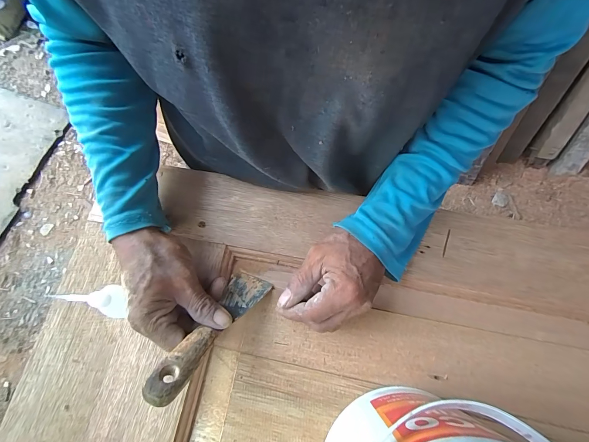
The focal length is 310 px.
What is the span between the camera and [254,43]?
0.644 feet

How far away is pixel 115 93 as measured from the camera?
30.3cm

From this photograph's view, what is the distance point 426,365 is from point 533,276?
161mm

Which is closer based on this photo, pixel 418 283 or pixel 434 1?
pixel 434 1

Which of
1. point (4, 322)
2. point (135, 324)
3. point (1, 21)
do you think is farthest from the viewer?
point (1, 21)

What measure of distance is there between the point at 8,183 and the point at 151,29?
1740 millimetres

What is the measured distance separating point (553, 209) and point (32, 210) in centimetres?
226.8

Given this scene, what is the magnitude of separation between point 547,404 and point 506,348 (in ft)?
0.21

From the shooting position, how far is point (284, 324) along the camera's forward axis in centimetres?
35.2

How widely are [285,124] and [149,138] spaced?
0.566ft

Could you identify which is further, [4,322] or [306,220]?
[4,322]

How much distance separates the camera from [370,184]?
375 millimetres

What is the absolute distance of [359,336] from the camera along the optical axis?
0.34 m

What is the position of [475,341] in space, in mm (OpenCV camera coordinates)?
(202, 133, 339)

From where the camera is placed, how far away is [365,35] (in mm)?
180

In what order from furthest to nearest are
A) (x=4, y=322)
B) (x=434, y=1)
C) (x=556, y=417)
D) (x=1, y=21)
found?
(x=1, y=21), (x=4, y=322), (x=556, y=417), (x=434, y=1)

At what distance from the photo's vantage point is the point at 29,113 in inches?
62.27

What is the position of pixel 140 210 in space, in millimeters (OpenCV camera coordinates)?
(-152, -10, 303)

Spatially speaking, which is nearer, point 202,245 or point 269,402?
point 269,402

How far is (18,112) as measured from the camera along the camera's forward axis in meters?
1.58

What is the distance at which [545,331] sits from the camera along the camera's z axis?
13.32 inches

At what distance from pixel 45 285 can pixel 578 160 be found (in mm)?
2237

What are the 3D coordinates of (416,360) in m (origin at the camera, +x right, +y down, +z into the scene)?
(0.133, 0.152, 0.333)
